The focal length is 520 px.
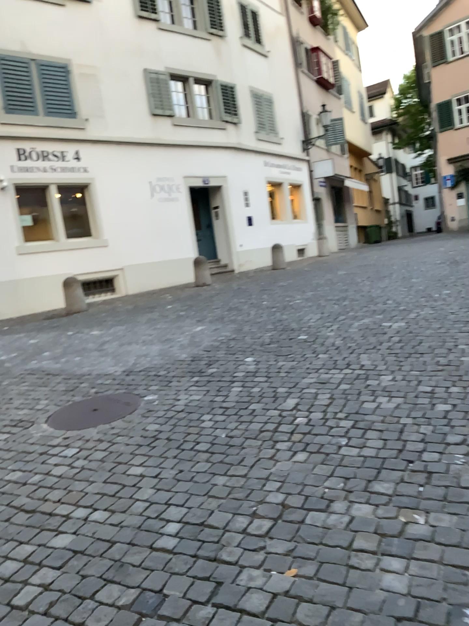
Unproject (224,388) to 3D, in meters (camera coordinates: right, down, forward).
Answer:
(-0.07, 0.67, 4.24)

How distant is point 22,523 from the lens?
8.65 feet

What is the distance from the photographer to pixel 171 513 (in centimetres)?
251

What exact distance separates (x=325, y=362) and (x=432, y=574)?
269cm

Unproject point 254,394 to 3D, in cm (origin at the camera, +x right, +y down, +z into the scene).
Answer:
(16, 67, 402)

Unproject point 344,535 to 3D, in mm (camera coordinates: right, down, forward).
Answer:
(452, 932, 2131)

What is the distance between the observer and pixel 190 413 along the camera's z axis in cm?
381

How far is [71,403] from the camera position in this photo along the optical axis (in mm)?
4402

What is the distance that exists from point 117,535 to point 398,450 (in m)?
1.48

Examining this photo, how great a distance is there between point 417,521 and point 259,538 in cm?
66

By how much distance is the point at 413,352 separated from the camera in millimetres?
4316

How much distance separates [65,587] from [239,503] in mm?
826

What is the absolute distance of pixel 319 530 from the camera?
219cm

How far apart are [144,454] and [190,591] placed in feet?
4.38

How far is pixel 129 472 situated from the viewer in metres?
2.99

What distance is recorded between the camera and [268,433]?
3.26 m

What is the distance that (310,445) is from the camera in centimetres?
300
